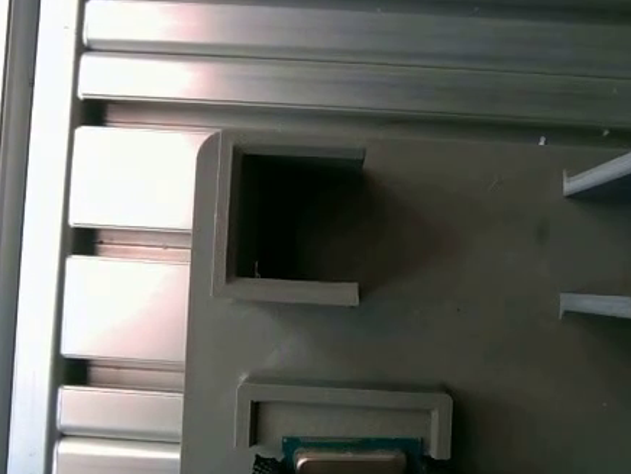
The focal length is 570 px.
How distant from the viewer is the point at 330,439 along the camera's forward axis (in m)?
0.154

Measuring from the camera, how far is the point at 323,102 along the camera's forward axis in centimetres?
17.7

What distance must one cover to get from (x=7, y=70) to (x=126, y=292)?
0.258ft

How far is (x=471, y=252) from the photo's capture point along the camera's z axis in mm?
166

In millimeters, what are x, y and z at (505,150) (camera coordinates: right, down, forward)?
(56, -25, 168)

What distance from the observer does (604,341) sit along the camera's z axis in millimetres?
163

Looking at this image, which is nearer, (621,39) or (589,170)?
(589,170)

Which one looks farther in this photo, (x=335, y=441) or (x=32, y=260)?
(x=32, y=260)

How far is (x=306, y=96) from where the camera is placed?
0.177m

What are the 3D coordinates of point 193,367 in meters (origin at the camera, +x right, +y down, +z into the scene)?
(-0.035, 0.038, 0.164)

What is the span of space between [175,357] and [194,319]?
1.6 centimetres

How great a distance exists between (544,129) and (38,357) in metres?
0.170

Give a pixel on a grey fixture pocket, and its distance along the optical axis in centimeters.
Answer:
[345,409], 15.5 centimeters

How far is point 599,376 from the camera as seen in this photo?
16.3cm

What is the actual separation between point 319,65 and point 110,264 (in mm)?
88

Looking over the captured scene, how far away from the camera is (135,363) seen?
174 mm

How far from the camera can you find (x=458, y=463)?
0.161 meters

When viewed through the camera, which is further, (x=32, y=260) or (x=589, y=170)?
(x=32, y=260)
